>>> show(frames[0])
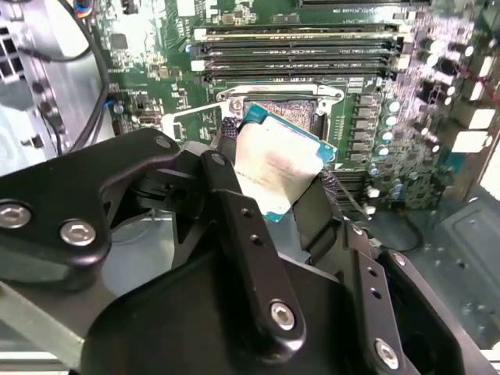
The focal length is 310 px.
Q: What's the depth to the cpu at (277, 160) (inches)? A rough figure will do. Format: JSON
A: {"value_in": 6}
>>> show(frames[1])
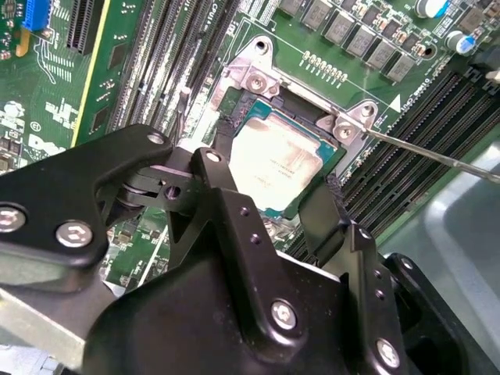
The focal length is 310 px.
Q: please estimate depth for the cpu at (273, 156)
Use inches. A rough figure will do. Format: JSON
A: {"value_in": 6}
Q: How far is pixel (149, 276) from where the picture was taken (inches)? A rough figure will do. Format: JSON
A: {"value_in": 8}
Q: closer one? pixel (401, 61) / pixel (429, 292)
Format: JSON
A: {"value": "pixel (429, 292)"}
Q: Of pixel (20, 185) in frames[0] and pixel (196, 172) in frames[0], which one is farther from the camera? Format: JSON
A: {"value": "pixel (196, 172) in frames[0]"}
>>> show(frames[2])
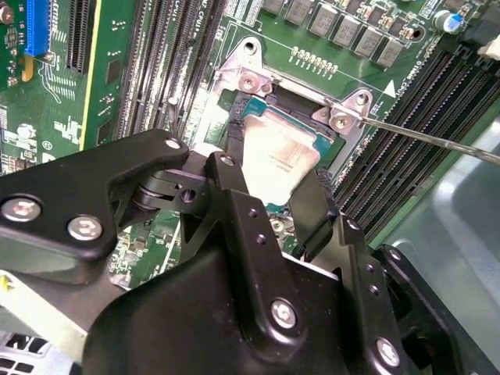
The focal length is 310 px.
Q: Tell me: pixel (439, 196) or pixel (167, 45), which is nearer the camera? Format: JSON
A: {"value": "pixel (167, 45)"}
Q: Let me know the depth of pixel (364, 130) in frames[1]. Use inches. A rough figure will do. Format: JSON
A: {"value_in": 6}
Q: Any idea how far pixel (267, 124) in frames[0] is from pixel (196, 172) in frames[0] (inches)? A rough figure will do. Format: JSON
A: {"value_in": 2}
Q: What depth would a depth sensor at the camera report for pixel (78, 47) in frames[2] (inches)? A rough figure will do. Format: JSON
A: {"value_in": 5}
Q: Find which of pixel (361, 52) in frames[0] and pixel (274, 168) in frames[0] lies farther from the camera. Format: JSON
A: {"value": "pixel (361, 52) in frames[0]"}
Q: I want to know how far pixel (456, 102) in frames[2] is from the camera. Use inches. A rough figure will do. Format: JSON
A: {"value_in": 5}
